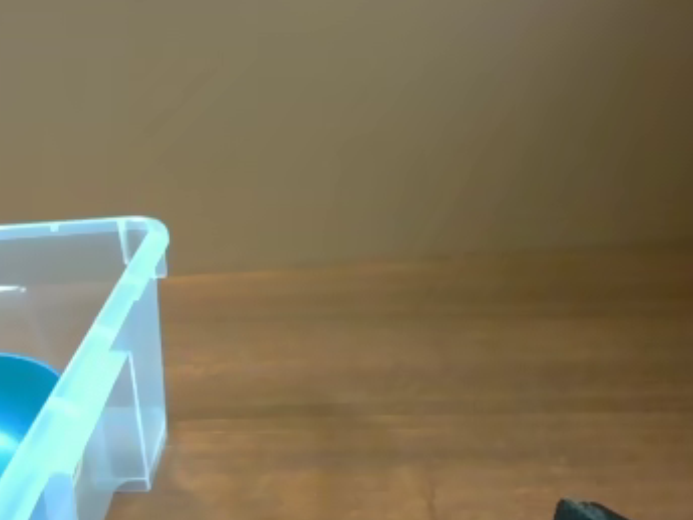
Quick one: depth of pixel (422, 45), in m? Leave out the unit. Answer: 0.572
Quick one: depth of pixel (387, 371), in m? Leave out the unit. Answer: 0.471
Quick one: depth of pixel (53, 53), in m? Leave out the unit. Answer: 0.537
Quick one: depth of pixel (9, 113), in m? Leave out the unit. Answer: 0.552
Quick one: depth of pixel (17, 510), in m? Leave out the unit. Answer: 0.166
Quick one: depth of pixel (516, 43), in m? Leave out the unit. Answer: 0.581
